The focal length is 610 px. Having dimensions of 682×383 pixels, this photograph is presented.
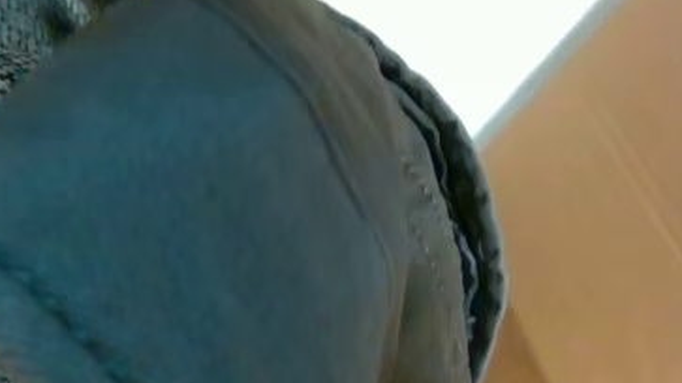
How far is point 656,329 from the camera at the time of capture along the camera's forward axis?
17.94 inches

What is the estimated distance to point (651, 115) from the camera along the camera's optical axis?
0.45m

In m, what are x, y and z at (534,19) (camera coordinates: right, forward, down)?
(0.150, 0.486, -0.134)

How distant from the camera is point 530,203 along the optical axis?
554 mm

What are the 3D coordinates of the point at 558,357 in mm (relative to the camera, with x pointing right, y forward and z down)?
(187, 536, 143)

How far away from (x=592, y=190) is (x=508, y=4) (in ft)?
0.53

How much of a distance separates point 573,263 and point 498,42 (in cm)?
19.2

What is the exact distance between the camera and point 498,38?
49.5cm

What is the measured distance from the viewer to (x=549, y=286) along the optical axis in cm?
54.1

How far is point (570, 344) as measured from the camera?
52.5 centimetres

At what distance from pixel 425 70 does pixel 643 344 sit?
10.46 inches

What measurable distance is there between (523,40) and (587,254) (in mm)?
181

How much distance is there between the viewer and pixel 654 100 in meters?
0.45

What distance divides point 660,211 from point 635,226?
23 millimetres

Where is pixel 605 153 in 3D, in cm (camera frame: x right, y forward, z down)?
(20.4, 48.3, -3.0)

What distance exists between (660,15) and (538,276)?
23.3 cm

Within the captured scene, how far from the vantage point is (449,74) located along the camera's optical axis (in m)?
0.52

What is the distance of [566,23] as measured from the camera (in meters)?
0.51
